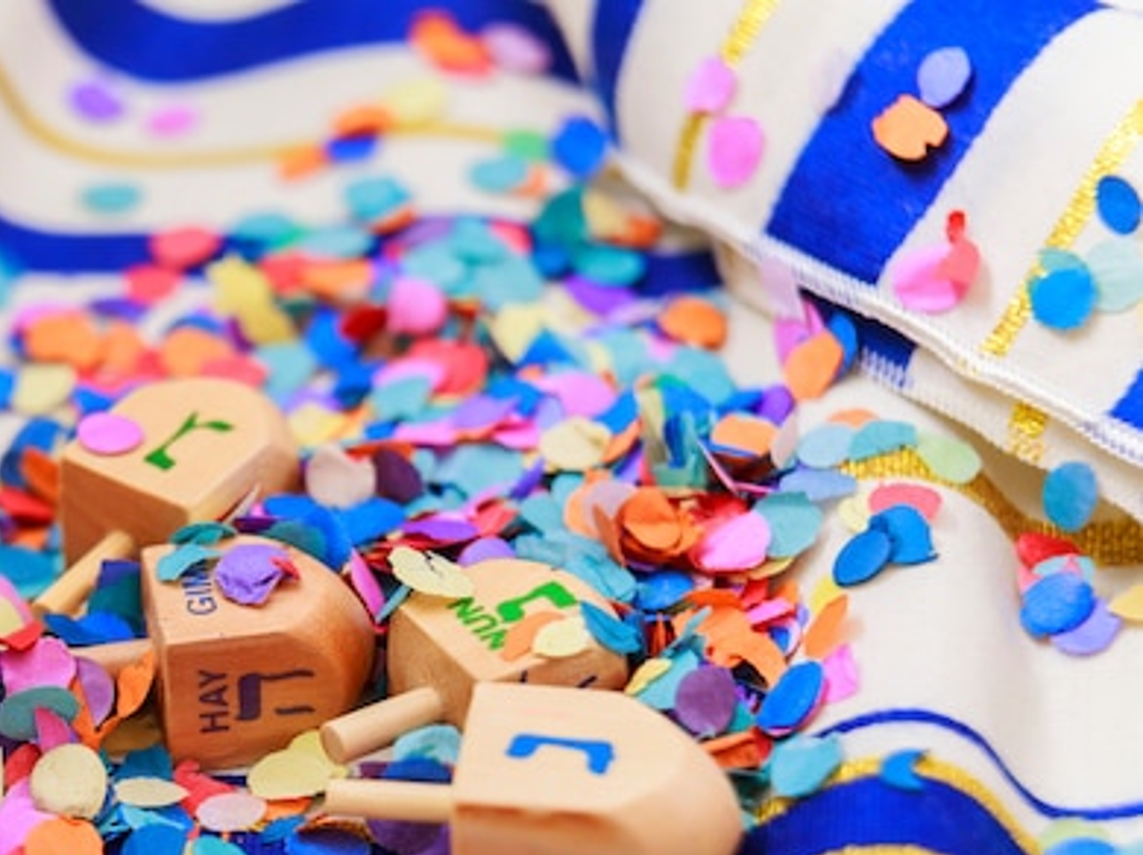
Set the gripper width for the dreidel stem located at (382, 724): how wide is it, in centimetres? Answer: 0.5 cm.
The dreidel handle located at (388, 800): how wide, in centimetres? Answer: 0.4 cm.
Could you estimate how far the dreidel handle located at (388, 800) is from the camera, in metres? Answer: 0.323 m.
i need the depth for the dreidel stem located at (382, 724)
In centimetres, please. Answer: 33.7 cm.
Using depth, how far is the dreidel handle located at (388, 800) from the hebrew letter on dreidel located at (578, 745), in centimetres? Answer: 2.0 cm.
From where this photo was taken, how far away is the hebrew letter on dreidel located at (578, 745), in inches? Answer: 12.5 in.
